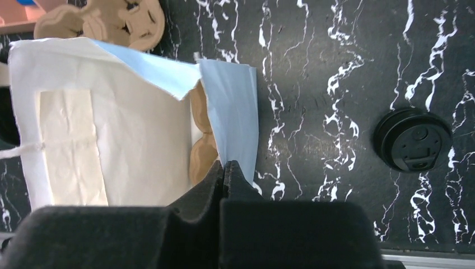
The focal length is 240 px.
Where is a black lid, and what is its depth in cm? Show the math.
Position in the image: (413, 134)
Opposite edges: (412, 108), (412, 171)
Span in the image = 171 - 108 = 63 px
Real span ~ 8.7 cm
Depth = focal length * real span / span in the image = 240 * 8.7 / 63 = 33.1 cm
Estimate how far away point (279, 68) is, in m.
0.367
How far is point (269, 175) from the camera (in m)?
0.409
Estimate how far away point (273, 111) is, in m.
0.383
